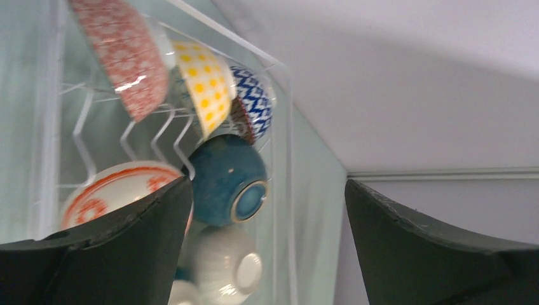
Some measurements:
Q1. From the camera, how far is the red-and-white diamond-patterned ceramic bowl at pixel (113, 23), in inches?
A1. 7.7 in.

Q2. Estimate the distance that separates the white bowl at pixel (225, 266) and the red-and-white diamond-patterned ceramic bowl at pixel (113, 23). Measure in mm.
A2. 280 mm.

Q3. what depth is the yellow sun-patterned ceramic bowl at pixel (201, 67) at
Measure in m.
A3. 0.273 m.

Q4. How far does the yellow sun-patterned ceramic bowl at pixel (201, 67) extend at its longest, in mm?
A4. 88 mm.

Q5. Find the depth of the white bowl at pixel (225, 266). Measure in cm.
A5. 33.8 cm.

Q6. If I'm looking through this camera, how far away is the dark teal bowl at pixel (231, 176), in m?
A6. 0.308 m.

